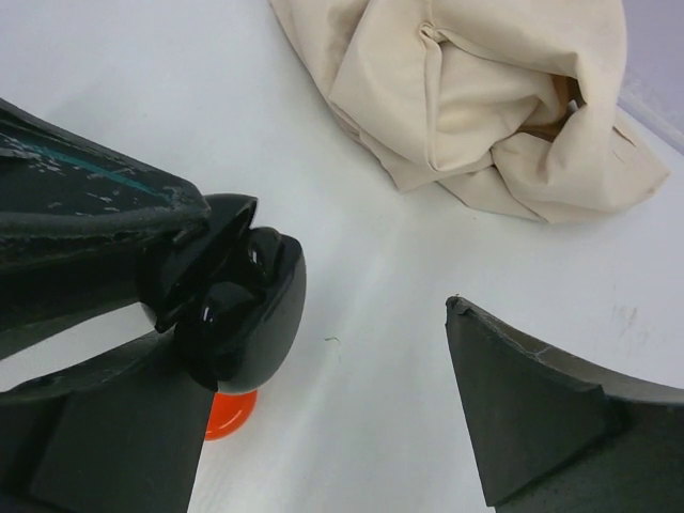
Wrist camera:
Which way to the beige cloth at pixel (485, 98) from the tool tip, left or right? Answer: Right
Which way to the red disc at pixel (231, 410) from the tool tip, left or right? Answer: Left
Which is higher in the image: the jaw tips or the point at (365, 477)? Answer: The jaw tips
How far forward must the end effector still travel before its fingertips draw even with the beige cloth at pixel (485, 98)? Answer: 6.7 inches
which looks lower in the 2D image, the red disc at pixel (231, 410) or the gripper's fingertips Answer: The red disc at pixel (231, 410)
